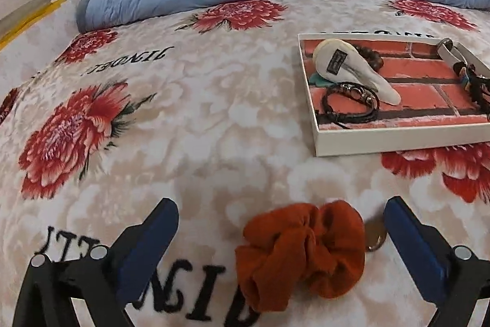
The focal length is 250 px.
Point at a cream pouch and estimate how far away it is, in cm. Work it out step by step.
Location: (355, 71)
Edge pixels: (313, 50), (391, 85)
Size in the image = √((391 − 313)² + (85 − 50)²) = 85 px
Physical size ≈ 11.1 cm
Depth = focal length × physical size / size in the image = 250 × 11.1 / 85 = 32.6 cm
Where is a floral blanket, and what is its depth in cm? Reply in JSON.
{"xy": [198, 123], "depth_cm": 30.0}
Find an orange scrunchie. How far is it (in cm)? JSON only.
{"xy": [304, 257], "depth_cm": 13.7}
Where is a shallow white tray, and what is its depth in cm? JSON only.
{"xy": [421, 141], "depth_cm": 23.5}
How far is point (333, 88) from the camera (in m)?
0.321
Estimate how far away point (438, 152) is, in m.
0.244
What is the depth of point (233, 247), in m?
0.187
